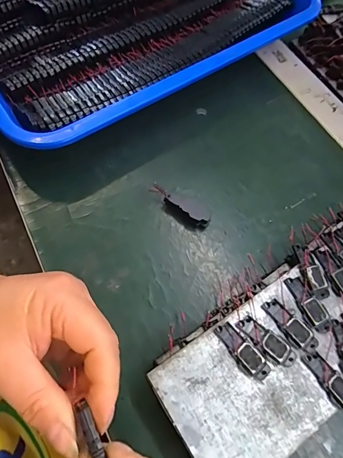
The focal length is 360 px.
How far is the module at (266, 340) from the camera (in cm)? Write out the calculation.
Edge pixels: (238, 321), (293, 362)
Actual size ≈ 4.4 cm
Apparent size = √((293 - 238)² + (362 - 321)²) = 69 px
Depth = focal length × actual size / apparent size = 360 × 4.4 / 69 = 23.0 cm
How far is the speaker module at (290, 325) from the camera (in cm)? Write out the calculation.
Edge pixels: (264, 303), (316, 348)
Actual size ≈ 4.5 cm
Apparent size = √((316 - 264)² + (348 - 303)²) = 69 px
Depth = focal length × actual size / apparent size = 360 × 4.5 / 69 = 23.5 cm
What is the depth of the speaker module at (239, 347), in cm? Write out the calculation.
Edge pixels: (217, 325), (266, 376)
Actual size ≈ 4.4 cm
Apparent size = √((266 - 217)² + (376 - 325)²) = 71 px
Depth = focal length × actual size / apparent size = 360 × 4.4 / 71 = 22.3 cm
